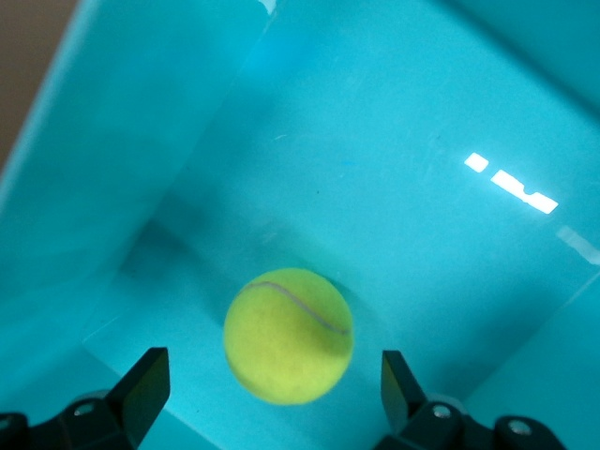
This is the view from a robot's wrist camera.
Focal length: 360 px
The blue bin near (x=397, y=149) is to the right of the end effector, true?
yes
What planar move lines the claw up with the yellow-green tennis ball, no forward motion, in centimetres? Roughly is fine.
0 right and 2 up
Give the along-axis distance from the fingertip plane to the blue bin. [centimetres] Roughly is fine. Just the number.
3
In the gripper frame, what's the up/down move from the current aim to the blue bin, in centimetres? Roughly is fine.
10 up
